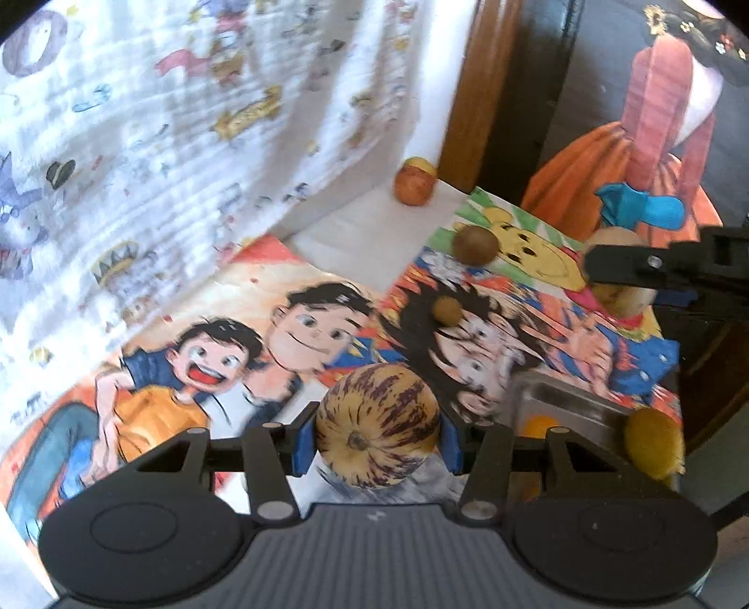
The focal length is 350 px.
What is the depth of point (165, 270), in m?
0.209
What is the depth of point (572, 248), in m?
0.525
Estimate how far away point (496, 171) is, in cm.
74.1
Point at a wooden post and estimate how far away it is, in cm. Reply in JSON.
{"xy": [478, 94], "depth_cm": 47.1}
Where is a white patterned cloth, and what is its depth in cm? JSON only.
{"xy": [164, 141], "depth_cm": 15.6}
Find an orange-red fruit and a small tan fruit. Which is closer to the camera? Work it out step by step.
Orange-red fruit: at (412, 188), depth ≈ 49.2 cm
Small tan fruit: at (447, 309), depth ≈ 31.9 cm
Depths: 31.9 < 49.2
Closer: small tan fruit
